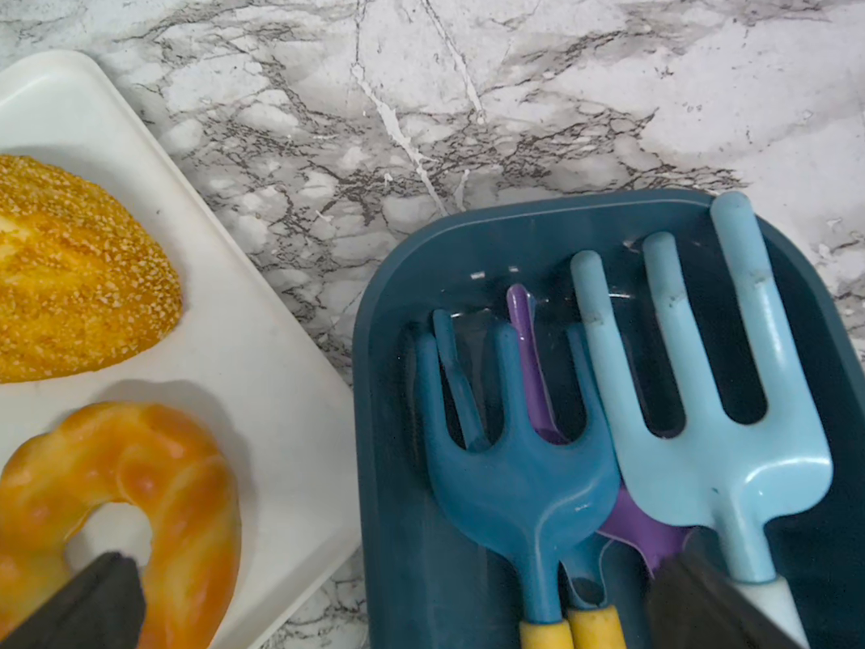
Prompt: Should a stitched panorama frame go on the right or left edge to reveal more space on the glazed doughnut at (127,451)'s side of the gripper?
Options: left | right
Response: left

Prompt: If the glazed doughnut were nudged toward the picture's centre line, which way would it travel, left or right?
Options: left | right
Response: right

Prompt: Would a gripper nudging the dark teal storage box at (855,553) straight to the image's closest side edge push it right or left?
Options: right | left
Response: right

